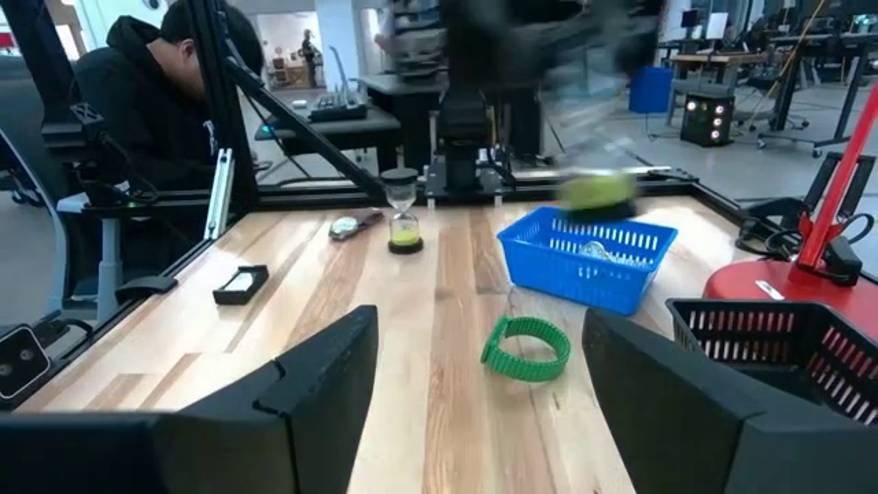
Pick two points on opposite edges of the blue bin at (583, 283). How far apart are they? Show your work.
True size ~ 14.5 cm
Opposite edges: (502, 245), (654, 272)
Size in the image = sqrt((654 - 502)**2 + (272 - 245)**2) = 154 px
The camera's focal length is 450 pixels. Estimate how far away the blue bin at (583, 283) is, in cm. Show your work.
Depth = focal length * true size / size in the image = 450 * 14.5 / 154 = 42.4 cm
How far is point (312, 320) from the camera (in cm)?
43.5
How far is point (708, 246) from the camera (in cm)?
54.3
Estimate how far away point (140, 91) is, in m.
1.00
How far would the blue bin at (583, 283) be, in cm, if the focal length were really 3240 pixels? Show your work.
Depth = focal length * true size / size in the image = 3240 * 14.5 / 154 = 305.1 cm
